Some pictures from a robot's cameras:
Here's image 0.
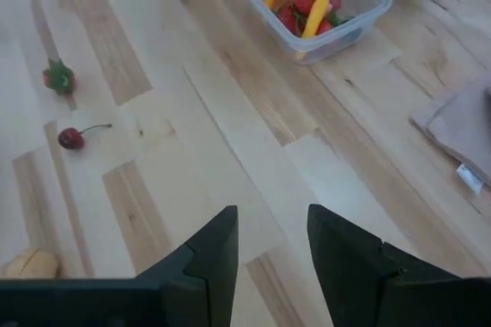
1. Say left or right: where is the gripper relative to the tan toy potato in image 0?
right
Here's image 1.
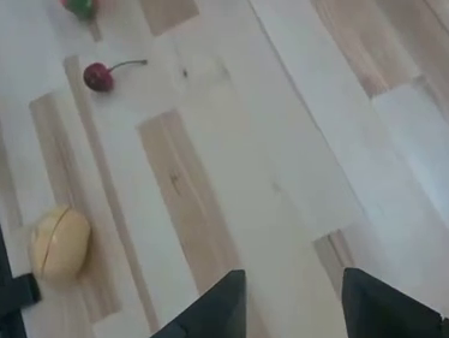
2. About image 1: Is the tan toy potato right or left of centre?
left
